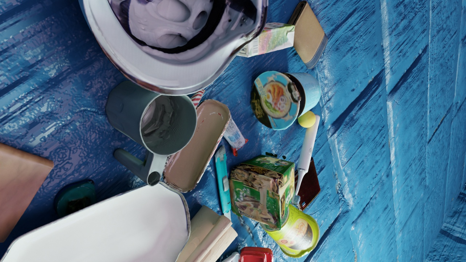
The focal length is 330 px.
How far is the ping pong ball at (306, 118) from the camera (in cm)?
76.8
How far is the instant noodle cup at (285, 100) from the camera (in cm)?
65.8
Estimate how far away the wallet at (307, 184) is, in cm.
86.6
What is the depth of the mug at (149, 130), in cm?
44.8
